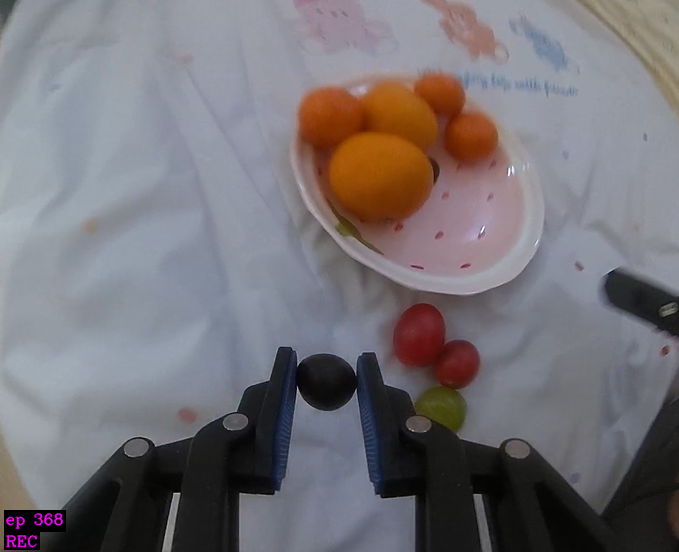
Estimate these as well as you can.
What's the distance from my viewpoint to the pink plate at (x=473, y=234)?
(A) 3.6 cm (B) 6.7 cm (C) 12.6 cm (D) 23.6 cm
(D)
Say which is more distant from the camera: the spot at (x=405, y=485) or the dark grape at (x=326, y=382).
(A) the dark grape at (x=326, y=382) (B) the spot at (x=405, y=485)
(A)
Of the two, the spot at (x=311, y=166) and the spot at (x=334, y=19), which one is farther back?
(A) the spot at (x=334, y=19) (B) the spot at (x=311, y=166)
(A)
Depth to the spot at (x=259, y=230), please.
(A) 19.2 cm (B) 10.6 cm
(A)
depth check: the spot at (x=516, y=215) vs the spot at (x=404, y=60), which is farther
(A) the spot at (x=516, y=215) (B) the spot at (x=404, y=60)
(B)
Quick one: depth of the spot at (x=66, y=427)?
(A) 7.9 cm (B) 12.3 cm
(B)
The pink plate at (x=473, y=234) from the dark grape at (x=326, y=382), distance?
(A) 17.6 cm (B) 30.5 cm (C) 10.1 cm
(A)
